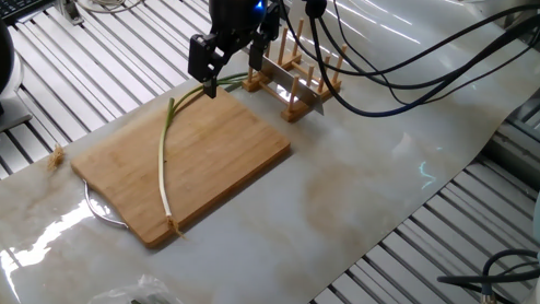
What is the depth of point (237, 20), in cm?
62.1
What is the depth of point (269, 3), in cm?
68.7
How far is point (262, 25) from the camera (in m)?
0.72
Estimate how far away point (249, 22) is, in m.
0.63
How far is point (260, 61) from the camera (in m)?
0.74
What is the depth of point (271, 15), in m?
0.69
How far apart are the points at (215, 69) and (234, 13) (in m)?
0.09
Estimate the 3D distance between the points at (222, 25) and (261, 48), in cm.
11.0
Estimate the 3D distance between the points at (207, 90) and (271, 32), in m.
0.12
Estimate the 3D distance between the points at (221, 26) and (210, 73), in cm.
6.7
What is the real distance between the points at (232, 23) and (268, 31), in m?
0.12
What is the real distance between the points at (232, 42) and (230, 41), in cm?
0.4
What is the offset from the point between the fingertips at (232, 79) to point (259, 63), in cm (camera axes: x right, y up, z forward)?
4.0, 2.3, 0.3
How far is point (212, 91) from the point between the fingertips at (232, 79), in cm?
5.0
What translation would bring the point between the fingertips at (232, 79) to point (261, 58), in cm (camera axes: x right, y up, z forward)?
4.3, 3.0, -0.3
